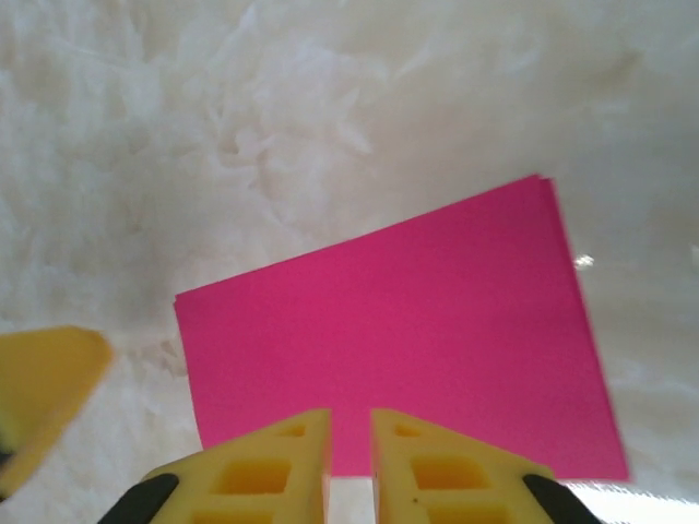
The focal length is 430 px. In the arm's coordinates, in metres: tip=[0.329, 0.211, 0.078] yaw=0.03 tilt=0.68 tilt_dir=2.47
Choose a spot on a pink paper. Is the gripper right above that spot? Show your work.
Pink paper: at (445, 317)
Where the gripper would land: (453, 359)
Gap right in the image ≈ -0.004 m
Gap up in the image ≈ 0.015 m
Image right, in the arm's axes = (cos(yaw), sin(yaw)) = (cos(0.03), sin(0.03)) = (1.000, 0.030)
Image up, in the arm's axes = (-sin(yaw), cos(yaw)) = (-0.030, 1.000)
Move = gap right × image right + gap up × image up = -0.004 × (1.000, 0.030) + 0.015 × (-0.030, 1.000) = (-0.004, 0.015) m
New position = tip + move = (0.329, 0.211) + (-0.004, 0.015) = (0.325, 0.226) m
Distance to move = √((-0.004)² + 0.015²) = 0.016 m
Lined up (within 0.02 m)? 0.016 < 0.02, so yes
